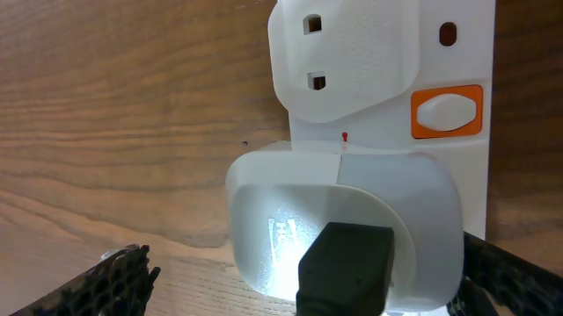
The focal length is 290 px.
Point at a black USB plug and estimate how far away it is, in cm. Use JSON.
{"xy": [345, 269], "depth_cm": 5.3}
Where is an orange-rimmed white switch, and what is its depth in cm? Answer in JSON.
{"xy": [447, 111], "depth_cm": 8.9}
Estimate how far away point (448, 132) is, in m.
0.09
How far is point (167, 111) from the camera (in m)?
0.17
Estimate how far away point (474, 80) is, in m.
0.09
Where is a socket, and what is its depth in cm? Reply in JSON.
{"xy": [479, 53], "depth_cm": 8.5}
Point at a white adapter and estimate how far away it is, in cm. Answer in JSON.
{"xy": [343, 211], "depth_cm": 7.2}
